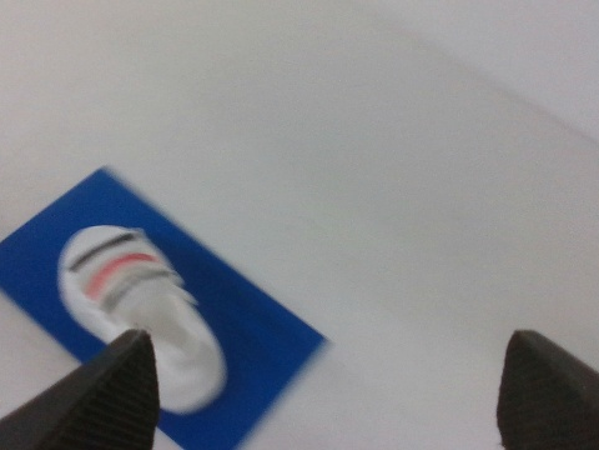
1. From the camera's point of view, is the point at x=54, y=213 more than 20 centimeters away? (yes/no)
yes
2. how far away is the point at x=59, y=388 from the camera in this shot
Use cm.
about 9.1 centimeters
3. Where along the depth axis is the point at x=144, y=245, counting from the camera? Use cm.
about 31.5 centimeters
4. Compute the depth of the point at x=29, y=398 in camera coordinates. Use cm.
about 30.2 centimeters
